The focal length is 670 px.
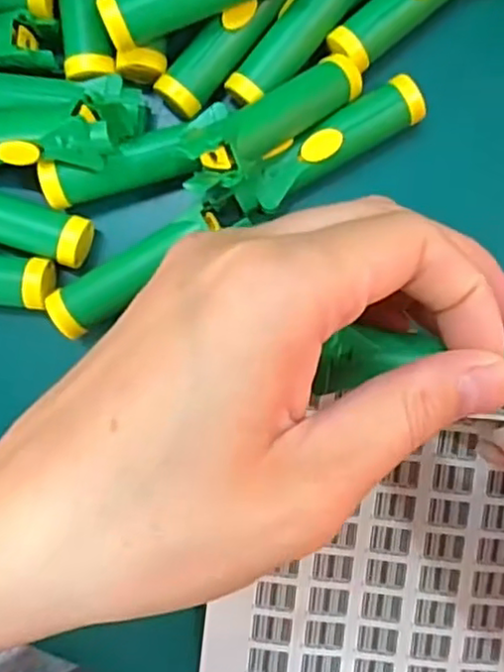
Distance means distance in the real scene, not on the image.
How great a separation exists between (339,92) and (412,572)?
0.602 ft

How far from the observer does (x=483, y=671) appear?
0.26m

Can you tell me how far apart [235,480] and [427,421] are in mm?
49

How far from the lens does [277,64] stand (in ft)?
0.83

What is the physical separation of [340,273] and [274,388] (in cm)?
2.7

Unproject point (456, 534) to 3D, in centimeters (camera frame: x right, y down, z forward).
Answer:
(7.6, 7.4, 24.9)

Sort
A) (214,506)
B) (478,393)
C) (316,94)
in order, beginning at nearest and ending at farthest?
(214,506), (478,393), (316,94)

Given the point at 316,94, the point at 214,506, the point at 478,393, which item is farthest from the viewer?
the point at 316,94

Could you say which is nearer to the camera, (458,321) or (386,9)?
(458,321)

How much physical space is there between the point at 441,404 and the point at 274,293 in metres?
0.05

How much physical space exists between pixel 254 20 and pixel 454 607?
23.6 cm

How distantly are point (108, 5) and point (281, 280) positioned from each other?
15.7 cm

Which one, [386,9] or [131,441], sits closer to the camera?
[131,441]

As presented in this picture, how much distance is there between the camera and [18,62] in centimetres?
25.4

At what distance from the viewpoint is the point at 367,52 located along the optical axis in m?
0.25

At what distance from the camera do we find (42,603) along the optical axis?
13.4 centimetres

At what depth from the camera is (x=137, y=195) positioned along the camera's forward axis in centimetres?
26.3

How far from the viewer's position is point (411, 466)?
24.8 cm

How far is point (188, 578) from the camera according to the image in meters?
0.13

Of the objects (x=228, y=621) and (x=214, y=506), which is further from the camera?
(x=228, y=621)

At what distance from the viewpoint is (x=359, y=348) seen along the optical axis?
184 millimetres

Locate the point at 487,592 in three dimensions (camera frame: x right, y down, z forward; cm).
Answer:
(8.9, 9.6, 25.4)

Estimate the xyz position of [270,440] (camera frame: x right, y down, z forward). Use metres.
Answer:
(0.004, 0.021, 0.134)
